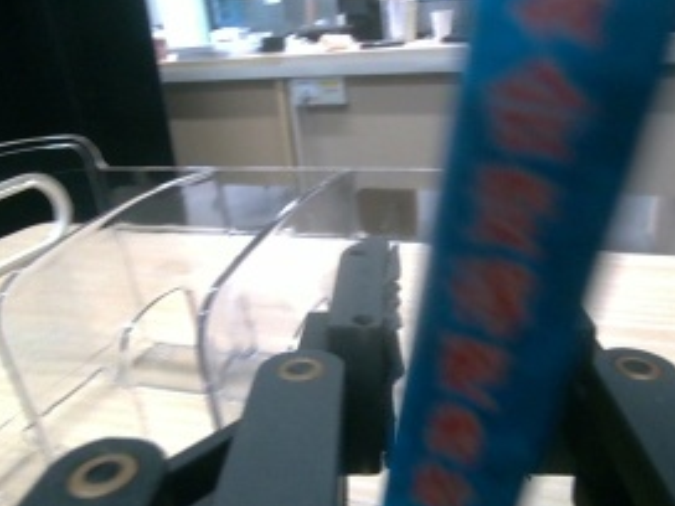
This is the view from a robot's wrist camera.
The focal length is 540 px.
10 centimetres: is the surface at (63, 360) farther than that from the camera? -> yes
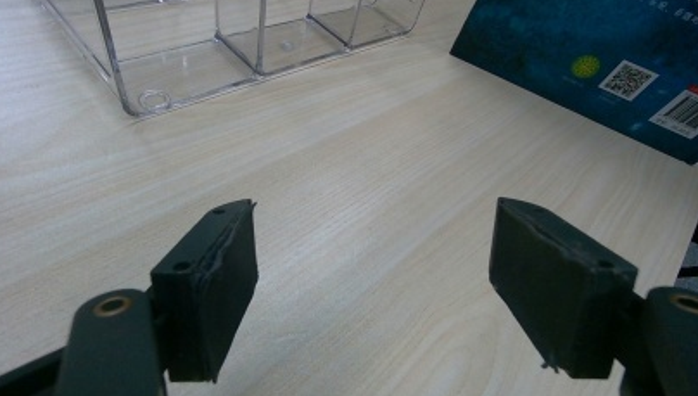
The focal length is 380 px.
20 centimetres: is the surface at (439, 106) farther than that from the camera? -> yes
